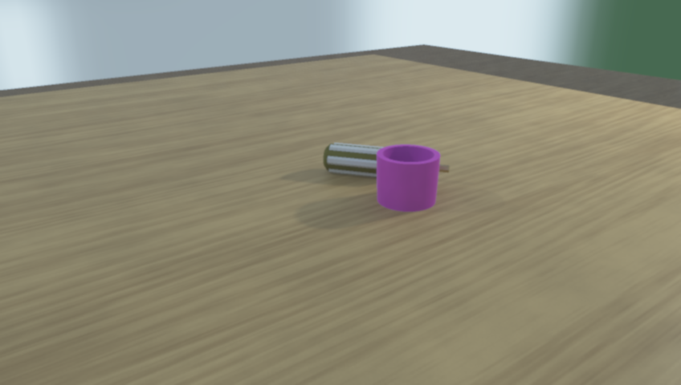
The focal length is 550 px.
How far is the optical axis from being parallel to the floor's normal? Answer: Roughly 68°.
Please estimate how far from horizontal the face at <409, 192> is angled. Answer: Roughly 88°.
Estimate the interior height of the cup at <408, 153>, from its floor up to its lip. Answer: Roughly 3.3cm.
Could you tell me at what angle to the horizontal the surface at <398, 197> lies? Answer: Roughly 88°.
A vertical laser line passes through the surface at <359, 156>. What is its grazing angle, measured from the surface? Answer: Roughly 38°.
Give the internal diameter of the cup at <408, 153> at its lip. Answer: Roughly 3.7cm.
